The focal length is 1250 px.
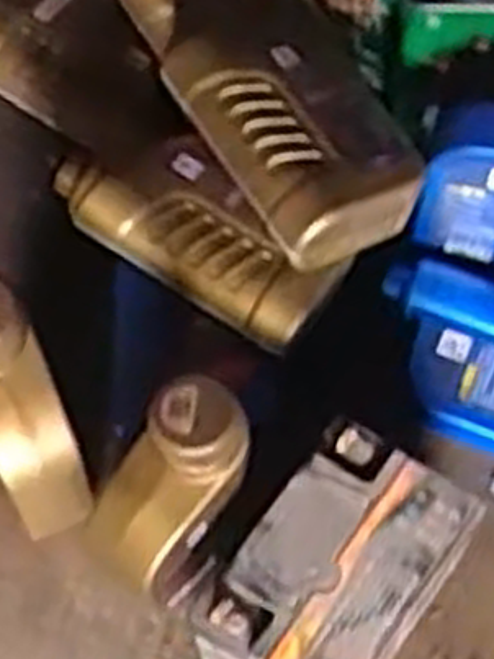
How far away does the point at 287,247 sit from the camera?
0.947 metres

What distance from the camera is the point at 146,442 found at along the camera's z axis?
31.68 inches

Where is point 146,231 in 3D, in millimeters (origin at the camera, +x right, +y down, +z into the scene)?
(-78, -74, 986)

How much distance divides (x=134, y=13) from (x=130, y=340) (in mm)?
281

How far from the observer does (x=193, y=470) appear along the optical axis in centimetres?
80.2

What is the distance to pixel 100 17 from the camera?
1140mm

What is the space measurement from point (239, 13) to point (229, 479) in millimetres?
436

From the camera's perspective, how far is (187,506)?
81.3cm

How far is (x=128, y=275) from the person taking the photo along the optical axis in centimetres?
105.3

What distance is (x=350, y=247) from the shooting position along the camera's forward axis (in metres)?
0.956

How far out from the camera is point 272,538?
82.6 centimetres

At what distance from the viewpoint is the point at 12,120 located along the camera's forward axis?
1167 mm

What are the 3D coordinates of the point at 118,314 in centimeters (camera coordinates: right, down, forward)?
(-10.8, -1.1, 106.3)

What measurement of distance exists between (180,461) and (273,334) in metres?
0.197

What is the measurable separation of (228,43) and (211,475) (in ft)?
1.281

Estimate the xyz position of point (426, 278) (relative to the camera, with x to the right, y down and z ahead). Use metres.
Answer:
(0.148, -0.040, 1.053)

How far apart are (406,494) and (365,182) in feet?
0.804
